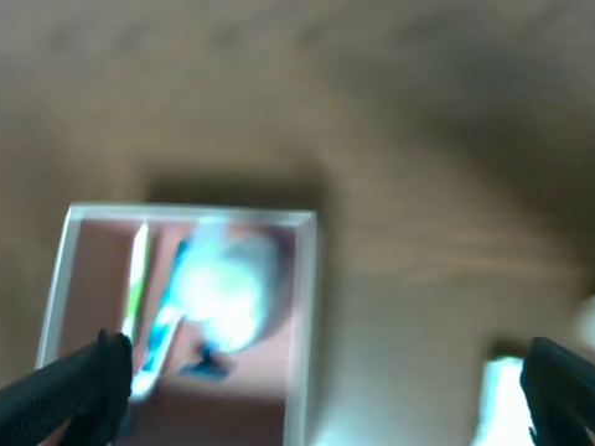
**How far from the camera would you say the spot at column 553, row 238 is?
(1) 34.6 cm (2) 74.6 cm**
1

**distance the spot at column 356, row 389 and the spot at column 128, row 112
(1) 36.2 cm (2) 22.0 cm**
1

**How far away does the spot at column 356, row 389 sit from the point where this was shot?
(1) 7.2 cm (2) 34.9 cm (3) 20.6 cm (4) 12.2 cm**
2

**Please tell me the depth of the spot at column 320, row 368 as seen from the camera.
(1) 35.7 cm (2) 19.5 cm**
1

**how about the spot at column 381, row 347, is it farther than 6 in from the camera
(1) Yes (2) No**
1

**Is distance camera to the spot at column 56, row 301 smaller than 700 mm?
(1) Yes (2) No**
1

